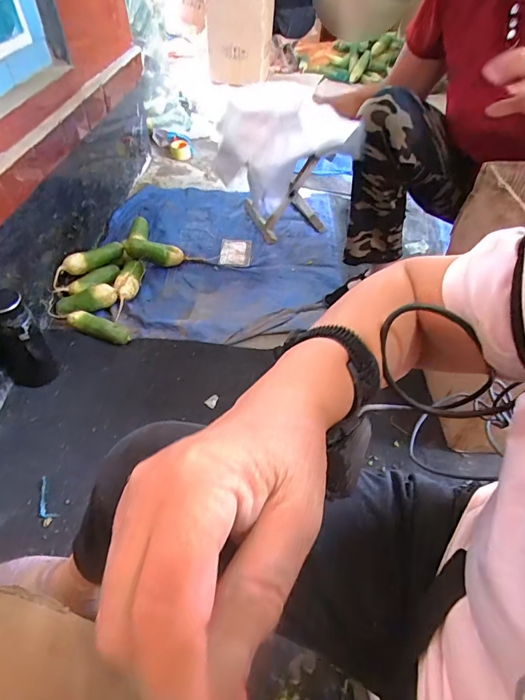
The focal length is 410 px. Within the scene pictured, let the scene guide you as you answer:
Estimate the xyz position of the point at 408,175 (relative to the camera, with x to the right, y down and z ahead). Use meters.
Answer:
(0.303, -0.362, 0.853)

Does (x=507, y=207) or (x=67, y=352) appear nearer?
(x=507, y=207)

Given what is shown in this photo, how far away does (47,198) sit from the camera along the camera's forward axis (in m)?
1.02

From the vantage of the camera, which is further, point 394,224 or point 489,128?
point 394,224

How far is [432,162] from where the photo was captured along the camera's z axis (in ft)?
2.71

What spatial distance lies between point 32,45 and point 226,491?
3.871 feet

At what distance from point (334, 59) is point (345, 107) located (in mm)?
1481

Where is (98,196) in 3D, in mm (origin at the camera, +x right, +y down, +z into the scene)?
(-518, -484, 1299)

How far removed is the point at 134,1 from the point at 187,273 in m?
0.79

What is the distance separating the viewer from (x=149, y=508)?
0.440ft

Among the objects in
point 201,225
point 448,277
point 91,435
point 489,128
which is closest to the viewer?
point 448,277

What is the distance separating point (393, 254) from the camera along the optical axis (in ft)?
3.35

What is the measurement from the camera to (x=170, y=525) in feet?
0.39

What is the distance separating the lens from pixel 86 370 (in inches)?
38.57

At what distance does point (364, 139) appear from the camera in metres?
0.79

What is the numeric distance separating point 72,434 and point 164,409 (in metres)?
0.20

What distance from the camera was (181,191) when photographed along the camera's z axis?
1446mm

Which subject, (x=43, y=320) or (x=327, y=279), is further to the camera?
(x=327, y=279)

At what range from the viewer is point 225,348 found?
1.04m

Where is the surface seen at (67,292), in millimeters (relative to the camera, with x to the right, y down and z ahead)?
(-514, -152, 1080)

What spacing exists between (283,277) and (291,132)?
488 millimetres

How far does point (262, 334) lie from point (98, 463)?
1.631 ft

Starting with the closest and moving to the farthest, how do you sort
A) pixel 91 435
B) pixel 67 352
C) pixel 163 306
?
pixel 91 435 < pixel 67 352 < pixel 163 306
